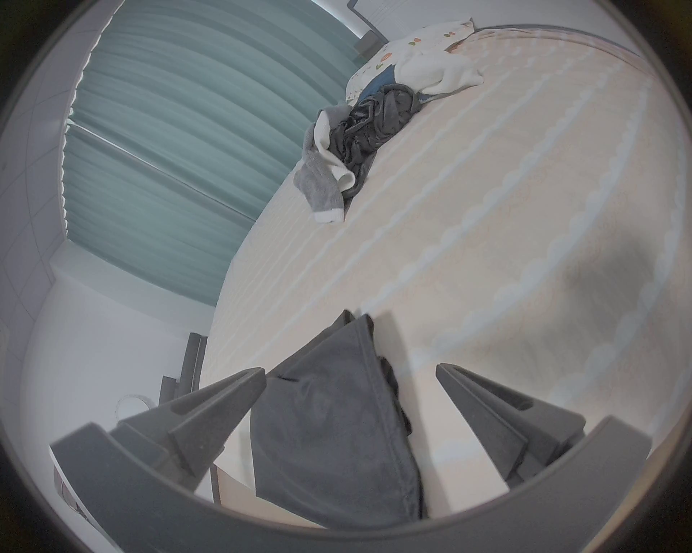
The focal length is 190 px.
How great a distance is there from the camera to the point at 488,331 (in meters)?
0.112

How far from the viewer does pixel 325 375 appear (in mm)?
190

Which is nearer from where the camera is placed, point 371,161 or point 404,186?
point 404,186

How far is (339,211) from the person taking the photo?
31.9cm

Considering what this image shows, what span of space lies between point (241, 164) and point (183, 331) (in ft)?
7.027

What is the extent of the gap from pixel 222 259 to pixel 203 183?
0.874m

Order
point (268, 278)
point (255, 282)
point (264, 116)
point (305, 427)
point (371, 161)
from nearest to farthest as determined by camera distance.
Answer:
point (305, 427)
point (371, 161)
point (268, 278)
point (255, 282)
point (264, 116)

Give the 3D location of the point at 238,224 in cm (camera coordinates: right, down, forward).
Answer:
(-104.0, -50.5, 163.1)

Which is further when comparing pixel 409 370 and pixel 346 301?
pixel 346 301

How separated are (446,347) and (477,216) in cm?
12.2

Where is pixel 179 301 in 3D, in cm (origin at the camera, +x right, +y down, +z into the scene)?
(-225.9, 34.0, 201.8)

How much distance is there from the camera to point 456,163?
0.185 m

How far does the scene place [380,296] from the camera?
0.659 feet

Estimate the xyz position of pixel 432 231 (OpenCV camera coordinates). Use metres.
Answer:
(0.091, -0.047, 0.181)

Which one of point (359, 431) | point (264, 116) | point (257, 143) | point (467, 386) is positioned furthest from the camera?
point (257, 143)

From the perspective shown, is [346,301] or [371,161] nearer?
[346,301]

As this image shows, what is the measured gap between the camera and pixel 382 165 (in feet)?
0.991

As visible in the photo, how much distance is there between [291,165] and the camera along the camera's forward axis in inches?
53.50

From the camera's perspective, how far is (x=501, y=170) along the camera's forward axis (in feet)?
0.458

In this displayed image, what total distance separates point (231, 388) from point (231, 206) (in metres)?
1.859

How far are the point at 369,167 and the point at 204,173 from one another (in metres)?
1.627

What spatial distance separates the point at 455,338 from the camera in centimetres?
12.9

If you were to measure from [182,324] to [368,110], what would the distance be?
9.441ft
